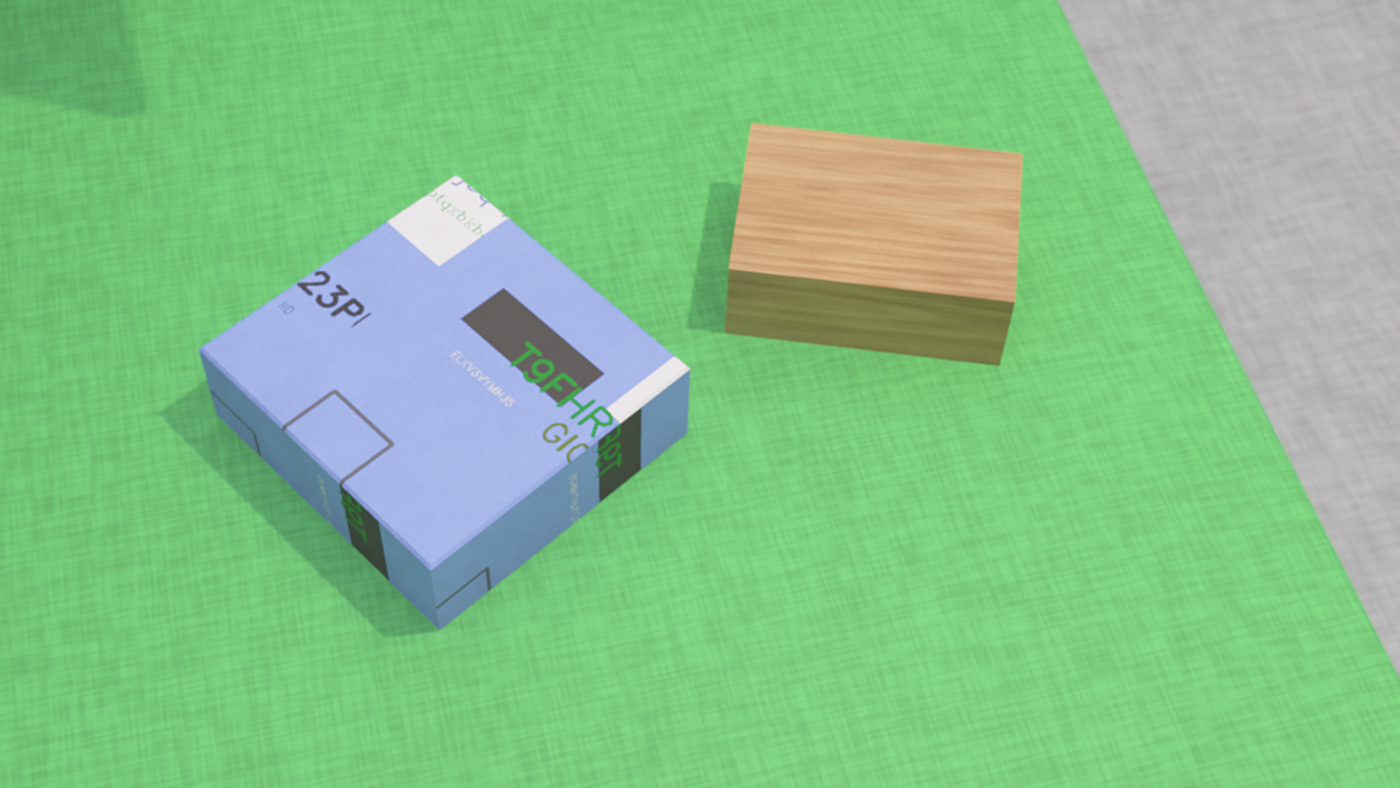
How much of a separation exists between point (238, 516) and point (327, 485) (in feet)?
0.11

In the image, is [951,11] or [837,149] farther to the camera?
[951,11]

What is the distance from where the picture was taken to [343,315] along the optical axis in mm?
508

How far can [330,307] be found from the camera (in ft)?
1.67

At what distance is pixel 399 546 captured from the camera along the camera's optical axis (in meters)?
0.47

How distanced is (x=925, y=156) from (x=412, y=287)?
13.9cm

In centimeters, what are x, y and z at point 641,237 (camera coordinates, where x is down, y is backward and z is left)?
(-4.2, -56.3, 1.6)

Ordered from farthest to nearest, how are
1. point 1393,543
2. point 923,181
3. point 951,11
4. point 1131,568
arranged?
1. point 1393,543
2. point 951,11
3. point 923,181
4. point 1131,568

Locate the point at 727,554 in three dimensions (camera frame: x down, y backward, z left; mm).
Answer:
(39, -505, -7)

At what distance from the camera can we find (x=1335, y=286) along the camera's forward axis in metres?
1.54

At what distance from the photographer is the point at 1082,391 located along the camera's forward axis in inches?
21.13

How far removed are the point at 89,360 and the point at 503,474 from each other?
12.6 cm

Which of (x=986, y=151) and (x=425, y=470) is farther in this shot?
(x=986, y=151)

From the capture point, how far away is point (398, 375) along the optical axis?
49.8 cm

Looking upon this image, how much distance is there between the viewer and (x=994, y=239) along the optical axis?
0.53 meters

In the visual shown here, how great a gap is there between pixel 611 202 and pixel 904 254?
0.293ft

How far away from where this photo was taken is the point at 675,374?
501 millimetres
